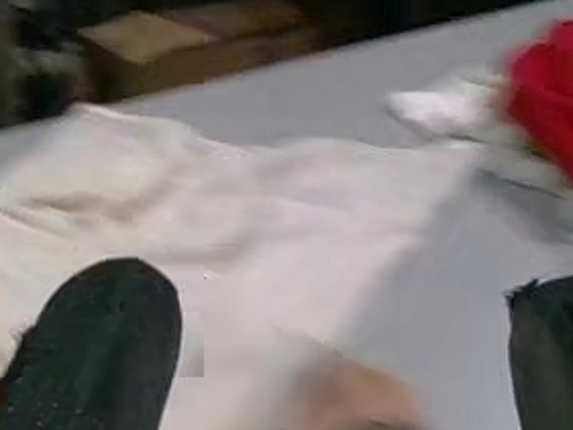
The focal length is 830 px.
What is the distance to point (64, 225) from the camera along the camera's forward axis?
0.413 m

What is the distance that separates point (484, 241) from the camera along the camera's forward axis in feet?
1.406

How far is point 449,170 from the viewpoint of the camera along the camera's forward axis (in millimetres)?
495

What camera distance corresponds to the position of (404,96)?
61.1 cm

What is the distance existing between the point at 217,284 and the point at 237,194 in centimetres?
8.7

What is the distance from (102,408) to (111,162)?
0.447m

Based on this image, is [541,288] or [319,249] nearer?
[541,288]

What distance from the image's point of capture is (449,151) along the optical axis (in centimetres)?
51.6

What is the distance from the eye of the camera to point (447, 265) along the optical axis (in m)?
0.410

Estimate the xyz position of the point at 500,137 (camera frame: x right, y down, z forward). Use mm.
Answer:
(132, -47, 514)

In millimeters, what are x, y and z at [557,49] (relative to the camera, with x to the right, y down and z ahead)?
(174, -105, 537)

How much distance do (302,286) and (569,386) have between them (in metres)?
0.310

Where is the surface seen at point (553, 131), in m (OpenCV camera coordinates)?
(0.145, -0.045, 0.452)

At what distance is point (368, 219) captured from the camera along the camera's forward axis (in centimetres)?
44.9

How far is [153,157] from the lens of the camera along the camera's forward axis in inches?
20.49

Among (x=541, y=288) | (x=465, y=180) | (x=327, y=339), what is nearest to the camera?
(x=541, y=288)

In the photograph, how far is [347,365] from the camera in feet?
0.998

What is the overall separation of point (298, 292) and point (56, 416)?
323 mm

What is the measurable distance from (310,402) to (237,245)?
163mm

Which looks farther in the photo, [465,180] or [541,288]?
[465,180]

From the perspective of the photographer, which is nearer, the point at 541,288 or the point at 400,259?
the point at 541,288

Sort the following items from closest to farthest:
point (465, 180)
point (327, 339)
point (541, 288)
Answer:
point (541, 288) < point (327, 339) < point (465, 180)

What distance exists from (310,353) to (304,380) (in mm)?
15
